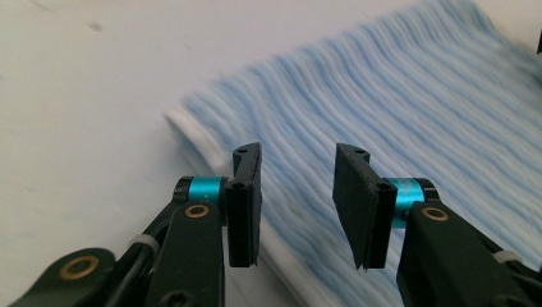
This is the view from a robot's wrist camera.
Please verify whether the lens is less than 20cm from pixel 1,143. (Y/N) Y
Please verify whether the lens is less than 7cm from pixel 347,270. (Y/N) N
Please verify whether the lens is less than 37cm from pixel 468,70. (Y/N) Y
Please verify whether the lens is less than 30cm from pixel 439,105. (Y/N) Y
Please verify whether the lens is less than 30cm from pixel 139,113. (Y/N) Y
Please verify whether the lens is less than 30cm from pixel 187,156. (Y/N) Y
